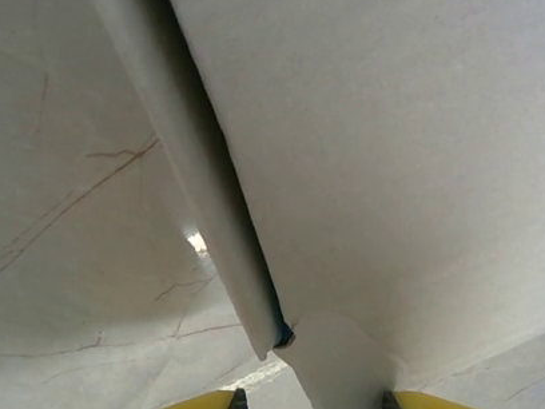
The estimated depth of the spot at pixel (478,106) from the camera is 6.4 centimeters.
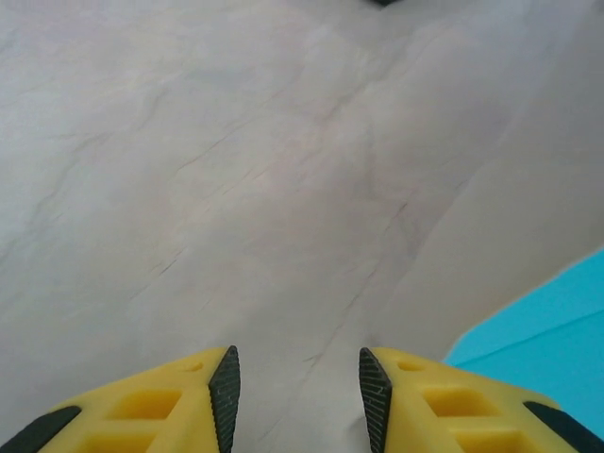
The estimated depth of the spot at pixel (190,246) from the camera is 18.1 centimeters.
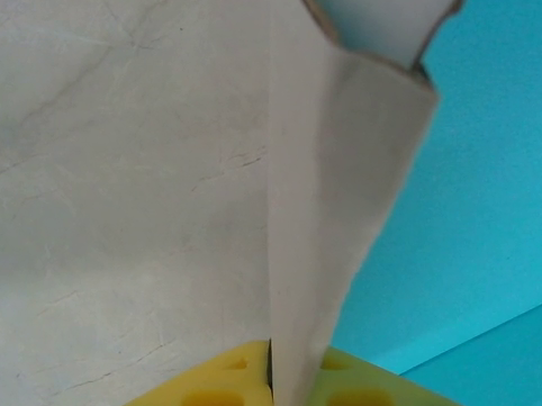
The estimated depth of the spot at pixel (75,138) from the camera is 18.1 centimeters.
